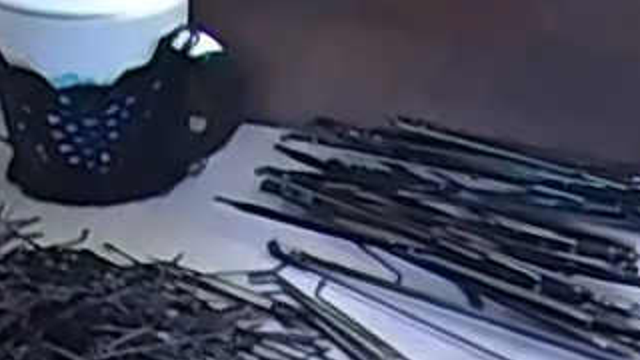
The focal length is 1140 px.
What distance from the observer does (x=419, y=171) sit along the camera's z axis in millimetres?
568

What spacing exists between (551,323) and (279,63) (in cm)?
23.2

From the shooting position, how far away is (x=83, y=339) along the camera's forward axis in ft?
1.345

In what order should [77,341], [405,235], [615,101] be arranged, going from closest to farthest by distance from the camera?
[77,341]
[405,235]
[615,101]

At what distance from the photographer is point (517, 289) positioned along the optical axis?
1.532ft

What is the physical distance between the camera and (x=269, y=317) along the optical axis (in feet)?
1.523

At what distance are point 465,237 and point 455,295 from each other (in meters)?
0.043

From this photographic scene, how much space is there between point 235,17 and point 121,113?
0.353ft

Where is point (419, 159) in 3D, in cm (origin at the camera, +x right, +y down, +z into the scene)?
(5.0, -1.1, 57.8)

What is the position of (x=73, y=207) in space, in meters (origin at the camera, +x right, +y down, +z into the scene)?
(-0.113, 0.012, 0.547)

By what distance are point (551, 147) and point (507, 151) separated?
0.080ft

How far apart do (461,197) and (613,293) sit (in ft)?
0.326

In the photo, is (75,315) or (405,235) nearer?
(75,315)

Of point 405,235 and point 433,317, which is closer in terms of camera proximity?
point 433,317

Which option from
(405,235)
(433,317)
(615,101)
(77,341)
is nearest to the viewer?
(77,341)

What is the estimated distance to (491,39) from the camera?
0.566m

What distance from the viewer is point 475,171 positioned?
555mm

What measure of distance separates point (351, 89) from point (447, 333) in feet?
0.609

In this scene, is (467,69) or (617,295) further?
(467,69)

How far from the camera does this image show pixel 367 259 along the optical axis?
0.498 metres

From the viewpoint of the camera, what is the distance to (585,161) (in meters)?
0.568

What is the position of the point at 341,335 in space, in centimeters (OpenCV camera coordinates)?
(0.9, 6.1, 45.3)

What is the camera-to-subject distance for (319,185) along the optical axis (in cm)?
54.7
